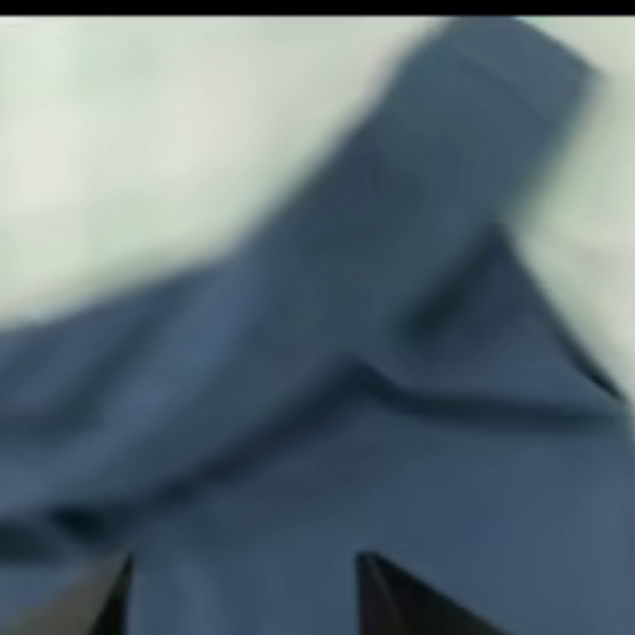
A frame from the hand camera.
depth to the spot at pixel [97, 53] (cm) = 36
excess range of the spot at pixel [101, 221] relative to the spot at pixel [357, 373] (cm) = 5
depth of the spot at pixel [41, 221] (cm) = 38
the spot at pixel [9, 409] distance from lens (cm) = 38
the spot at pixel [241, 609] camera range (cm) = 34
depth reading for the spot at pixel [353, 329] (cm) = 32
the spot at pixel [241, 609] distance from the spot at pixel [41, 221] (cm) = 18
